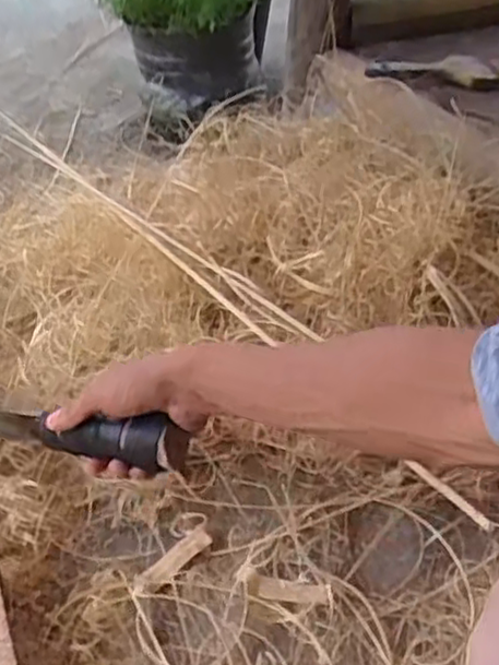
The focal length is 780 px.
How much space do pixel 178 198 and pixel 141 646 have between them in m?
0.491

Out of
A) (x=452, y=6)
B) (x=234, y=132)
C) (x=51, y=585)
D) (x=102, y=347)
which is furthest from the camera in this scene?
(x=452, y=6)

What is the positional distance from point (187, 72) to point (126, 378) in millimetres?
930

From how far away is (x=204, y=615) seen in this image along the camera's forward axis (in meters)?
0.666

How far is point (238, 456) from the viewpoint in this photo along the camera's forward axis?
810mm

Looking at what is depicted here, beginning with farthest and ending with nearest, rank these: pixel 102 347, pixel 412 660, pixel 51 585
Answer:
pixel 102 347
pixel 51 585
pixel 412 660

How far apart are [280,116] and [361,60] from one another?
0.152 m

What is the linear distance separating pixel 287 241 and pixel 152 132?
67.8 cm

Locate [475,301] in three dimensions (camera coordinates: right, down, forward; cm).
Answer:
(21.8, -3.0, 75.3)

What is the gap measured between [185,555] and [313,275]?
308 millimetres

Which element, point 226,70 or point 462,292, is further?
point 226,70

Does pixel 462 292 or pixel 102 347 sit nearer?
pixel 462 292

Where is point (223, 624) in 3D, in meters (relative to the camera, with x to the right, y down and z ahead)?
(-0.022, 0.242, 0.650)

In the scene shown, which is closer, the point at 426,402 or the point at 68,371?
the point at 426,402

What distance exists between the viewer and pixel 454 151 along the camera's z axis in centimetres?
91.8

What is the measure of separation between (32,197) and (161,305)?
1.603ft

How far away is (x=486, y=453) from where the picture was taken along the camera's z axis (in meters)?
0.409

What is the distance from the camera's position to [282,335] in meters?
0.816

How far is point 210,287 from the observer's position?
2.791 ft

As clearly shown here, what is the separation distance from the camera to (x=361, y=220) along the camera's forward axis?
0.789 meters

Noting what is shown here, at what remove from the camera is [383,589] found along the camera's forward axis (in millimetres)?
708

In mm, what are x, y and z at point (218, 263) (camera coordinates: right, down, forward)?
(-35, -78, 887)

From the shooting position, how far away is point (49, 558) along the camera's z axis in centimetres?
72.6
